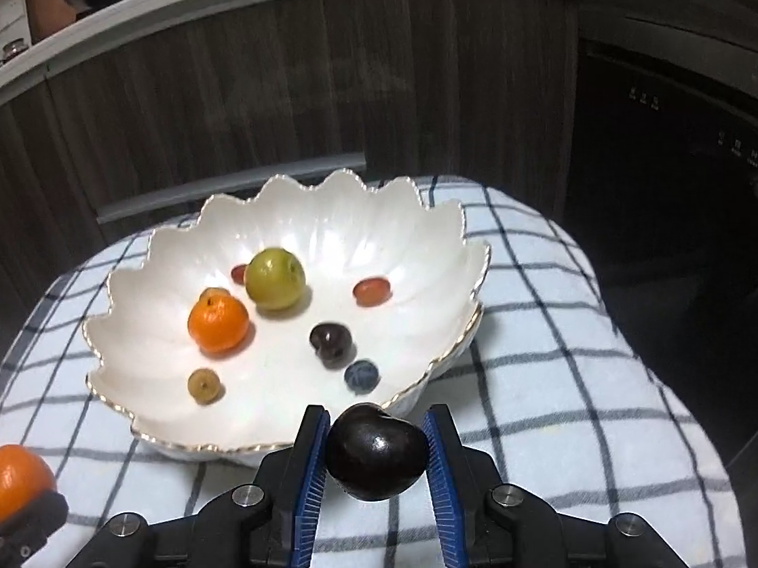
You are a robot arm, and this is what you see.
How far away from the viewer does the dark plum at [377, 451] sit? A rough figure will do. 10 centimetres.
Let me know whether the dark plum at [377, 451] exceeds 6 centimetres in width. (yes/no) No.
